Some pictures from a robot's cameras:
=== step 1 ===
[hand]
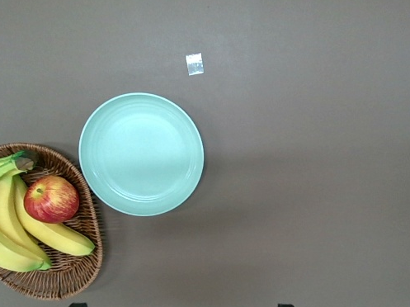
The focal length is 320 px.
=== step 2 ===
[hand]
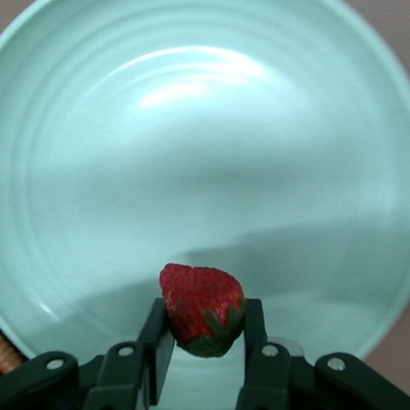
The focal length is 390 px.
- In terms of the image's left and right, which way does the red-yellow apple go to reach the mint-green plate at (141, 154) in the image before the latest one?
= right
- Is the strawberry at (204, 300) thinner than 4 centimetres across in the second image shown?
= yes
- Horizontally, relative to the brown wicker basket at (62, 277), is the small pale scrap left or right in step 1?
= right
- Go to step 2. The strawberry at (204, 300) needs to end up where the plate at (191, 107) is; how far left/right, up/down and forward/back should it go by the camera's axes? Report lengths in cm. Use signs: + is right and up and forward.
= (-0.8, 7.5, 3.3)
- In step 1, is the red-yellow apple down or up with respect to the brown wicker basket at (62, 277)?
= up
